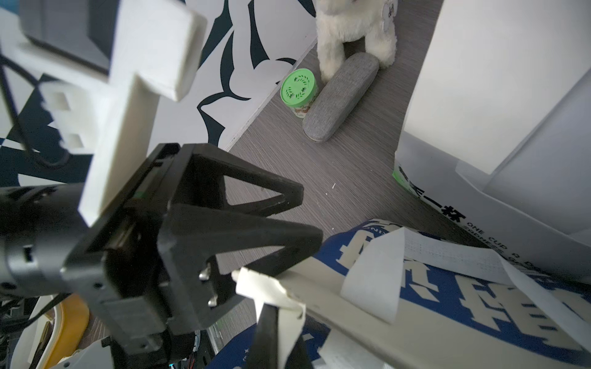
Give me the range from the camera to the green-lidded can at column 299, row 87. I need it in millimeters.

365 millimeters

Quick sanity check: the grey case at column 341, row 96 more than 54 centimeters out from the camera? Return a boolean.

false

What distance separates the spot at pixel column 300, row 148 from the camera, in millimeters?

397 millimeters

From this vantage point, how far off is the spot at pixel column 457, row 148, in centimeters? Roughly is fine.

15 centimeters

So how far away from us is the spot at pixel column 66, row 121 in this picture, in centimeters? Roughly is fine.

9 centimeters

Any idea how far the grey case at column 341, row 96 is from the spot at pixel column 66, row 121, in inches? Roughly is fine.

13 inches

